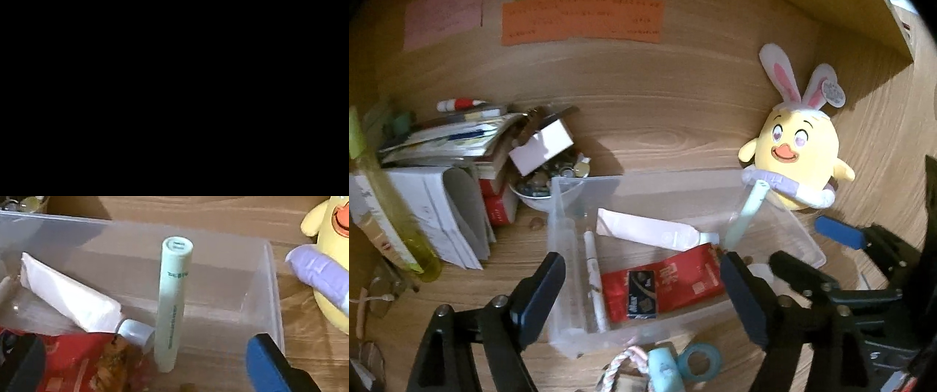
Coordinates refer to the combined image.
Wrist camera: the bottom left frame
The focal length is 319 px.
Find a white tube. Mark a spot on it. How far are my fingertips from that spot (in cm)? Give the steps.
Where the fingertips would meet: pixel (145, 345), depth ≈ 12.9 cm
White tube: pixel (73, 300), depth ≈ 25.4 cm
Ahead = object depth - fingertip depth = 25.4 - 12.9 = 12.5 cm
Right of the fingertips ≈ -5.9 cm
Down from the fingertips ≈ -0.2 cm
Total distance = √(ahead² + right² + down²) = √(12.5² + (-5.9)² + (-0.2)²) = 13.8 cm
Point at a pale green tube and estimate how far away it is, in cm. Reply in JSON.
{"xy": [172, 303], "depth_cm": 17.3}
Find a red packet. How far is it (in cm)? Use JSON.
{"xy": [73, 374], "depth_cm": 18.9}
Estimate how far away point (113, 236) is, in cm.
24.8
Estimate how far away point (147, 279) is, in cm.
26.8
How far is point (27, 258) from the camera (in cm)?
27.7
